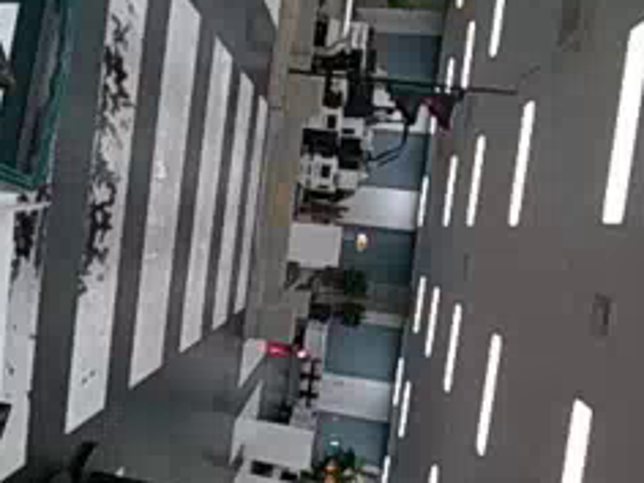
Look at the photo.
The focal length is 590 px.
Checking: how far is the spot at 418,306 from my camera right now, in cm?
1318.2 centimeters
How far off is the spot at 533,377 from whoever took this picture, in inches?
206.1 inches
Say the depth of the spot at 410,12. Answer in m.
14.505 meters
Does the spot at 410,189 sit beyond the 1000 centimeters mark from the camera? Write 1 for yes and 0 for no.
1
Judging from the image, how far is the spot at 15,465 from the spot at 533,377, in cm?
429.7 centimeters
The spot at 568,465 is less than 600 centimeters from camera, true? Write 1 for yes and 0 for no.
1
